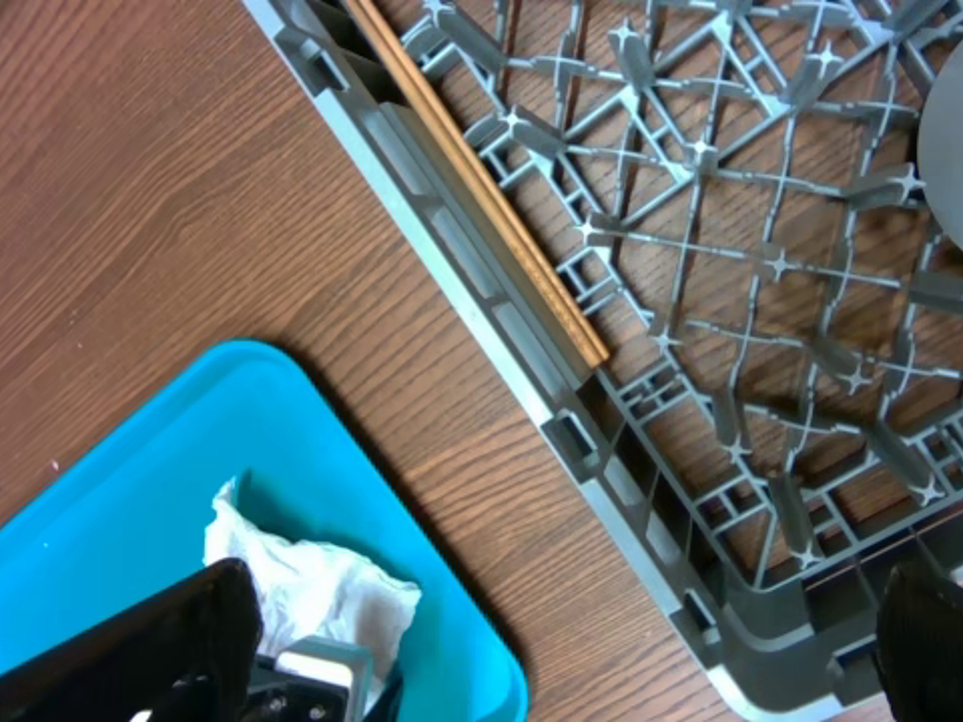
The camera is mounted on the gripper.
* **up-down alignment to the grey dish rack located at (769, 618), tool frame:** 177 mm down
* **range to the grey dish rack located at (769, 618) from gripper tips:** 262 mm
